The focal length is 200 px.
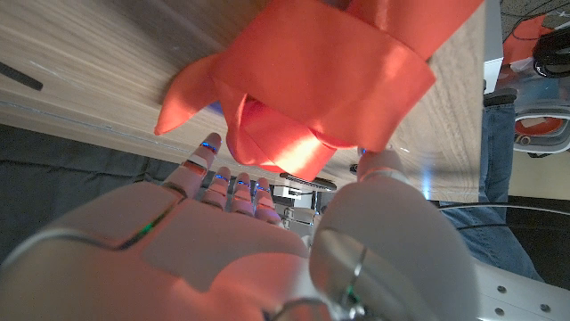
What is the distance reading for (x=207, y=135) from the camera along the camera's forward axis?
11.65 inches

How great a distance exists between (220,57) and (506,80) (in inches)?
63.85

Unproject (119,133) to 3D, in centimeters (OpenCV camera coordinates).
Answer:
(-29.3, -5.4, 35.9)

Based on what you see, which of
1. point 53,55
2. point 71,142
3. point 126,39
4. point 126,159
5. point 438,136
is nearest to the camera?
point 126,39

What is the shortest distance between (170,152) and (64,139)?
32.9 cm

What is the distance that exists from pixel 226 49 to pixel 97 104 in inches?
8.89

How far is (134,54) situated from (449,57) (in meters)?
0.19

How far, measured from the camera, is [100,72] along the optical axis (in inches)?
6.53

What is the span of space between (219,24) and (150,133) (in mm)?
292

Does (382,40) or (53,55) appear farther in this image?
(53,55)

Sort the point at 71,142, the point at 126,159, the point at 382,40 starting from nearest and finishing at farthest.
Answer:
the point at 382,40, the point at 71,142, the point at 126,159

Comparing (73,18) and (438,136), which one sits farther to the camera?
(438,136)

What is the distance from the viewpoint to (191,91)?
15.4 cm

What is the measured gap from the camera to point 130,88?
185mm

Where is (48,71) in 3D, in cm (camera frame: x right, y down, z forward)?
(-20.7, -7.7, 17.6)

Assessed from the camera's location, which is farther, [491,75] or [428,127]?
[491,75]

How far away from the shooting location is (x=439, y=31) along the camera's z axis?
0.259 feet

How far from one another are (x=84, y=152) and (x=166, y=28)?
688mm

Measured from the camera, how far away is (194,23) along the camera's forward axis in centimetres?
10.5

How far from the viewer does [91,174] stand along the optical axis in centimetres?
59.1

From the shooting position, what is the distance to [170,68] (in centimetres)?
14.7

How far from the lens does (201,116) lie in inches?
8.96

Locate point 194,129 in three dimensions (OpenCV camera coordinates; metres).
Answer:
(-0.122, -0.046, 0.278)
